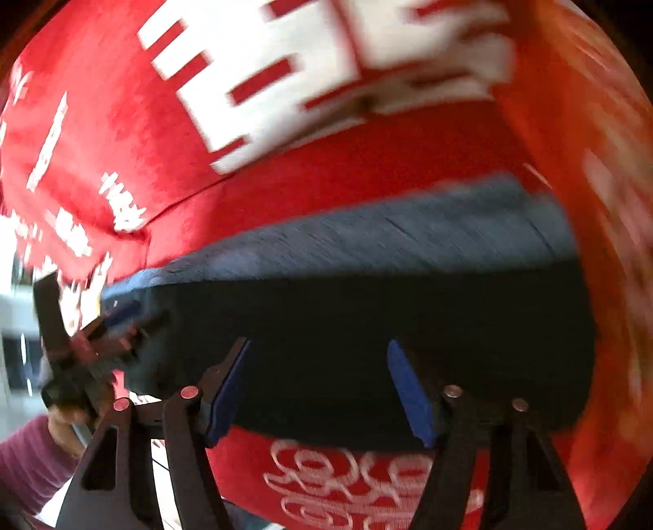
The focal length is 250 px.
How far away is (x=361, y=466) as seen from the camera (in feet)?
0.501

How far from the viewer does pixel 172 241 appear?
0.341 metres

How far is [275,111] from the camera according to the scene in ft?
0.661

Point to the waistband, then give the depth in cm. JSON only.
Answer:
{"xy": [408, 228], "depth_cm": 16.5}

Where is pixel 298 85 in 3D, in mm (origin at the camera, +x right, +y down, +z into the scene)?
(-21, -172, 176)

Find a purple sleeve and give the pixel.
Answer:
(29, 461)

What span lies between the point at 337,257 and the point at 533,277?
143mm

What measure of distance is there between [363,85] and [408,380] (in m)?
0.228

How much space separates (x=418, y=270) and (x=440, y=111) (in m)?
0.162

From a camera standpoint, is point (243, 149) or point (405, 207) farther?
point (243, 149)

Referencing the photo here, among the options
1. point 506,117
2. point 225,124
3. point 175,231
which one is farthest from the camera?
point 175,231

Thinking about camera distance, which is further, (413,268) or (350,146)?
(350,146)

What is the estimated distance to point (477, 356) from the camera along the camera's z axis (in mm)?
128

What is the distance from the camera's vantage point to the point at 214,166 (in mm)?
262

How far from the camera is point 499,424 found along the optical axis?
0.053m

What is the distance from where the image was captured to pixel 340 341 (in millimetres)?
171

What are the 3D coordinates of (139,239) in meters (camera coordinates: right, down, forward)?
(-0.390, -0.080, 0.425)

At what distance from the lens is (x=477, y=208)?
146mm

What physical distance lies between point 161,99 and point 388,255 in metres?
0.287
